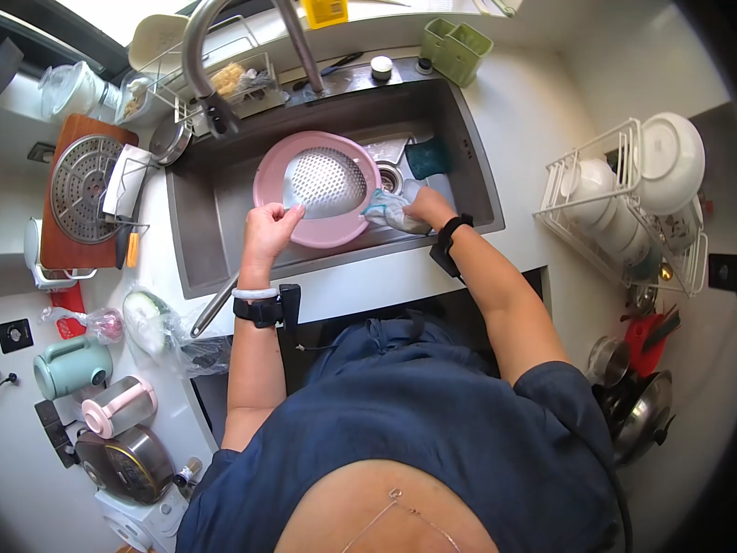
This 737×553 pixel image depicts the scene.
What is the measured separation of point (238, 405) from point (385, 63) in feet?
2.24

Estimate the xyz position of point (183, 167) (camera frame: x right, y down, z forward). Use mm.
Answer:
(-473, -286, 579)

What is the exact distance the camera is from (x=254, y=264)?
0.34 metres

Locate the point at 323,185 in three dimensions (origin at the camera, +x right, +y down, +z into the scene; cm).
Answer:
(-6.9, -14.4, 42.9)

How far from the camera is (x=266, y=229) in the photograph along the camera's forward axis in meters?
0.35

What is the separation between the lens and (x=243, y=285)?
1.133ft

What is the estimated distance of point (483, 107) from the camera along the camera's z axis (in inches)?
22.36

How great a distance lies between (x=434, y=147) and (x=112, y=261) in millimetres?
891

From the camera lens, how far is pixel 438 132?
69.4cm

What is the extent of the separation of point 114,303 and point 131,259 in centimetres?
21.6

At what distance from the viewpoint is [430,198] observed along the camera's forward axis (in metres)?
0.51

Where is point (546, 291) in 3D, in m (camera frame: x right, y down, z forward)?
(0.437, 0.038, 0.593)

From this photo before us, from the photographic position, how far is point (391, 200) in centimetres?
64.5

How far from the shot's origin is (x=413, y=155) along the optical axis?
74.5cm

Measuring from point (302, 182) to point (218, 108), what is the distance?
6.95 inches

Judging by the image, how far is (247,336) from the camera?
1.114 feet

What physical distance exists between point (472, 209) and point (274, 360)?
0.53 metres
